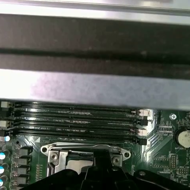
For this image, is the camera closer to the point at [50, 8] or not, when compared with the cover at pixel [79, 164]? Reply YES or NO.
NO
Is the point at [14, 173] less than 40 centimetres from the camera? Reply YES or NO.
YES
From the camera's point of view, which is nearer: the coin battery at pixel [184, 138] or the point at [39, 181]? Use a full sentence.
Between the coin battery at pixel [184, 138] and the point at [39, 181], the lens is nearest to the point at [39, 181].
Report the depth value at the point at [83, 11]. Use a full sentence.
Along the camera's viewing axis, the point at [83, 11] is 21.3 centimetres out.
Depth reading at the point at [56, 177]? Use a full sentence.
In this image, the depth of the point at [56, 177] is roughly 9.6 centimetres.
